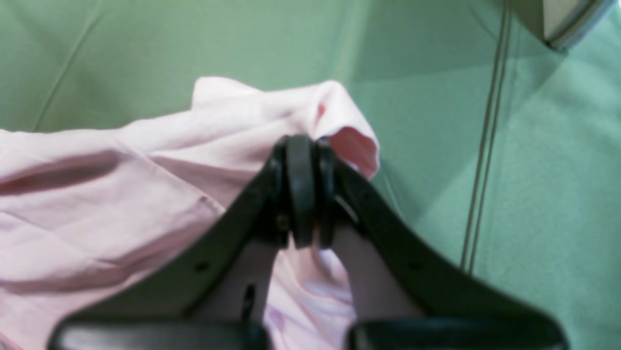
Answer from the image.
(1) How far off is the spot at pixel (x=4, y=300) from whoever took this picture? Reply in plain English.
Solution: The estimated depth of the spot at pixel (x=4, y=300) from the camera is 7.0in.
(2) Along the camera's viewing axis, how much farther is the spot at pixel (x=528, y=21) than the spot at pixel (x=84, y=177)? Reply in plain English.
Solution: From the camera, the spot at pixel (x=528, y=21) is more distant than the spot at pixel (x=84, y=177) by 2.4in.
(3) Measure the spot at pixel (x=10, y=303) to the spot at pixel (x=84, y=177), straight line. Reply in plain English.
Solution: The segment joining the spot at pixel (x=10, y=303) and the spot at pixel (x=84, y=177) has a length of 3.8in.
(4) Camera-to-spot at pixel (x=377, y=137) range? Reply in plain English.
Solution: The distance from the camera to the spot at pixel (x=377, y=137) is 8.9in.
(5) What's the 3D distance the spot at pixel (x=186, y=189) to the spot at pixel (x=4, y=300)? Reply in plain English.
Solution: The 3D distance between the spot at pixel (x=186, y=189) and the spot at pixel (x=4, y=300) comes to 5.7in.
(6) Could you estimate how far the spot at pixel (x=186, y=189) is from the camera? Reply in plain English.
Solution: The estimated depth of the spot at pixel (x=186, y=189) from the camera is 7.4in.
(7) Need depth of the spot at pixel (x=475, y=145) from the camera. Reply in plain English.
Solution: Measured from the camera, the spot at pixel (x=475, y=145) is 8.7in away.
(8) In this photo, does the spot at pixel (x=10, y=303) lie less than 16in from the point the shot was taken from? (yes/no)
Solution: Yes.
